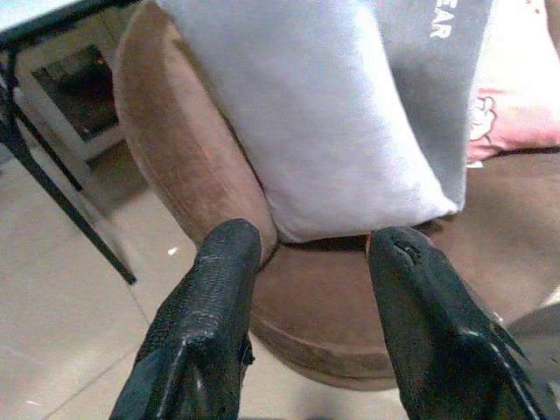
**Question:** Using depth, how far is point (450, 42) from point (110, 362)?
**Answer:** Roughly 59.6 in

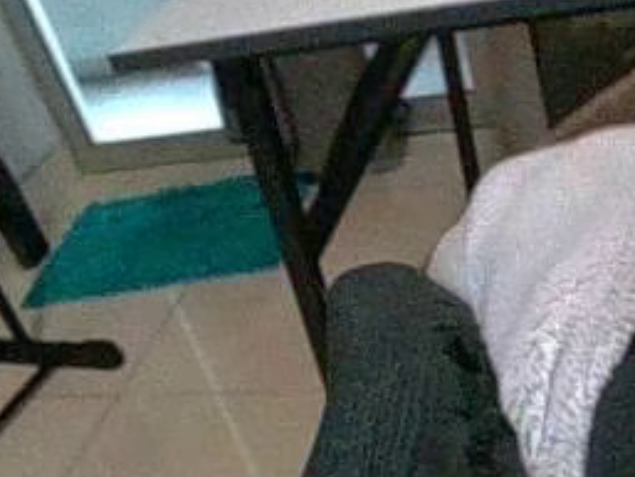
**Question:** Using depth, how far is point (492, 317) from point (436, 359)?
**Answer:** Roughly 0.4 in

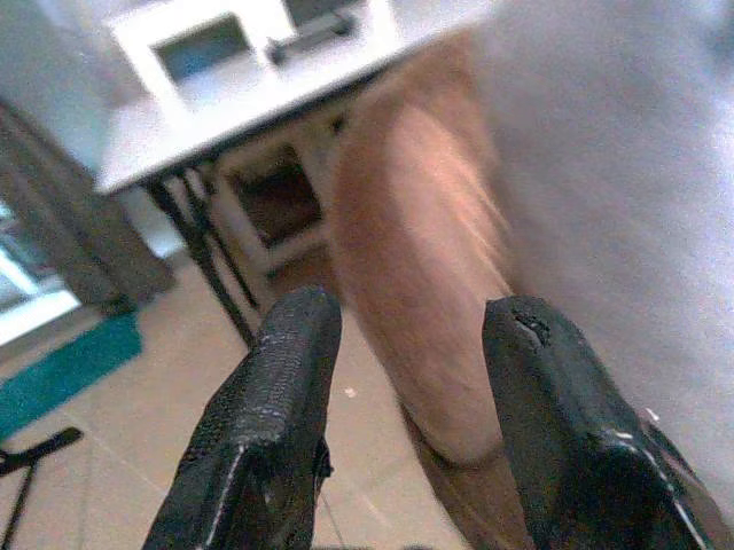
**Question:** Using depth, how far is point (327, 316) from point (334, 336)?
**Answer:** Roughly 0.2 in

